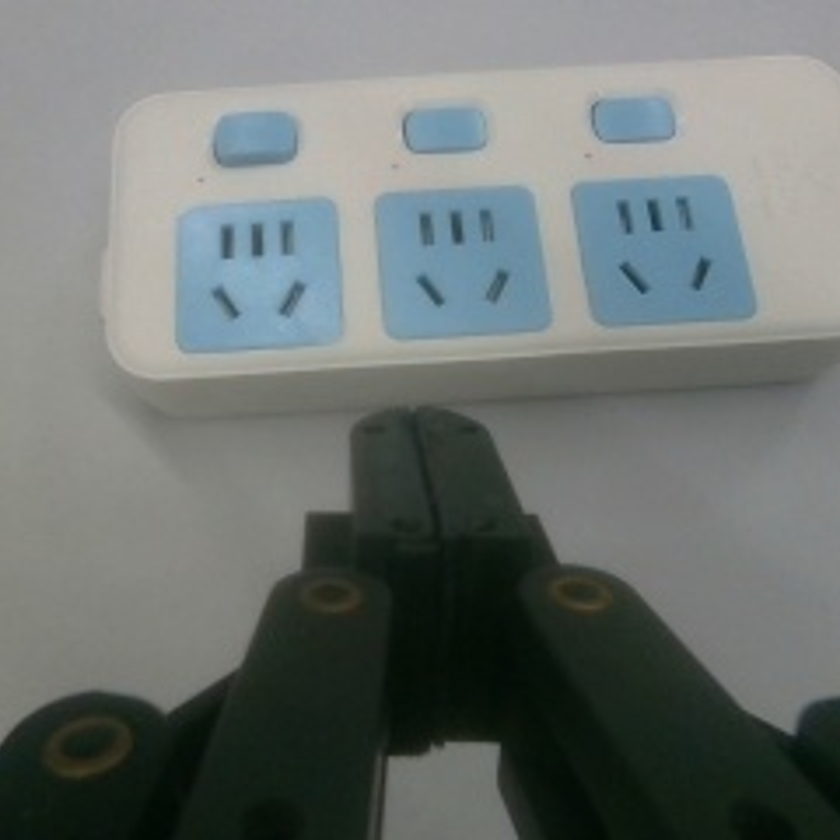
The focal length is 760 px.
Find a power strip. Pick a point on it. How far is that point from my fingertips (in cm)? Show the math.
Where the fingertips would meet: pixel (405, 464), depth ≈ 11.2 cm
Power strip: pixel (481, 159), depth ≈ 16.6 cm
Ahead = object depth − fingertip depth = 16.6 − 11.2 = 5.4 cm
Right of the fingertips ≈ 2.1 cm
Down from the fingertips ≈ -6.3 cm
Straight-line distance = √(ahead² + right² + down²) = √(5.4² + 2.1² + (-6.3)²) = 8.6 cm
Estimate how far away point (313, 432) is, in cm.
17.9
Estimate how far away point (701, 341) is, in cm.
15.3
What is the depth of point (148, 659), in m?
0.164
